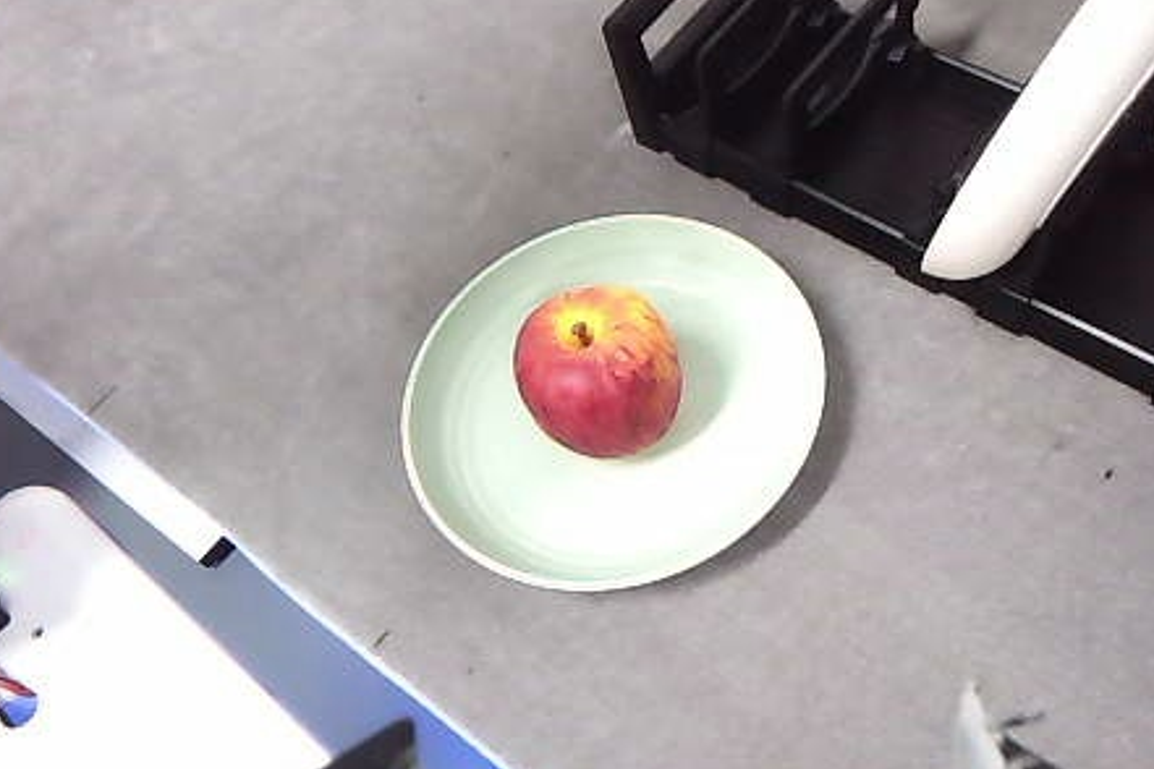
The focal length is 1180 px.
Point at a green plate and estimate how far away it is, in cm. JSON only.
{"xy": [553, 516], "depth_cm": 53.9}
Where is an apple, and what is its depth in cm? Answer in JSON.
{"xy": [600, 372], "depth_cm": 49.2}
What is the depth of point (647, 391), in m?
0.504
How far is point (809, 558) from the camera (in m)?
0.516
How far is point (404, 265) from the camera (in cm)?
62.1
